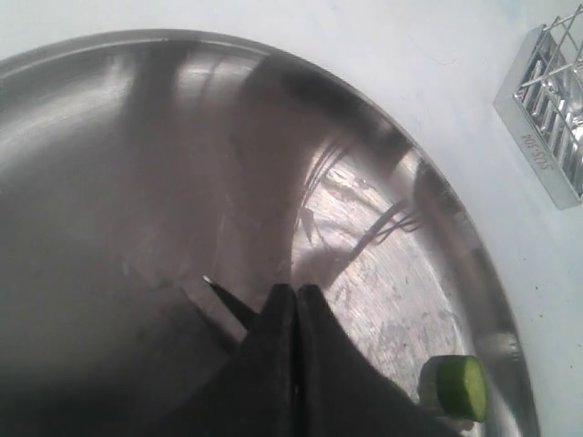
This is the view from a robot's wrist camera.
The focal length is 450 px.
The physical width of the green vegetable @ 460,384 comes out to 2.0 centimeters.
